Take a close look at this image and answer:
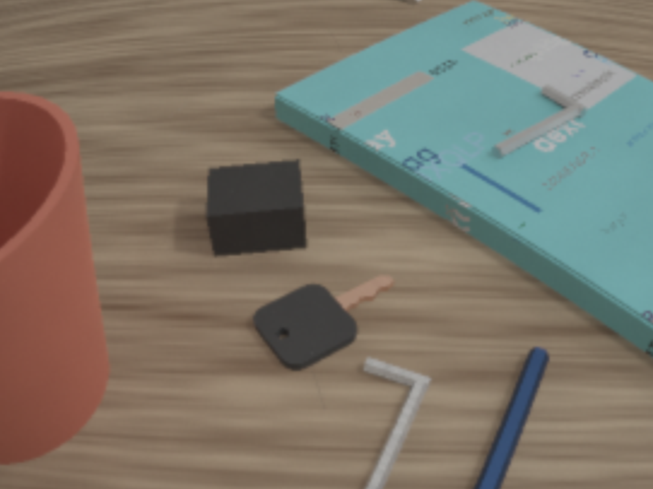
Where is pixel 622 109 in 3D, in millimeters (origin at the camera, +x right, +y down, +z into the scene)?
(122, -59, 283)

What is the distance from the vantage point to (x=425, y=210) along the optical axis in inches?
10.06

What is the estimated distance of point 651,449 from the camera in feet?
0.602

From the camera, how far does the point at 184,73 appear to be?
33.1cm

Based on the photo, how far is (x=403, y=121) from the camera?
0.903 feet

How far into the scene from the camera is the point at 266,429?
19.3 cm

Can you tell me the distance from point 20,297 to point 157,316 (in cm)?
8.1

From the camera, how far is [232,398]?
0.659 ft

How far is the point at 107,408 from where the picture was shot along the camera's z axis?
200mm

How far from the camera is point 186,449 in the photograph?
0.621ft

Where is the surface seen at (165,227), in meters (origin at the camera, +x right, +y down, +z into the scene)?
(-0.057, -0.007, 0.254)

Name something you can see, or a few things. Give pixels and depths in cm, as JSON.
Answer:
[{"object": "block", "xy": [256, 208], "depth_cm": 23.1}, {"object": "book", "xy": [579, 193], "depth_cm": 24.4}, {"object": "hex key", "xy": [393, 437], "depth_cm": 18.6}]
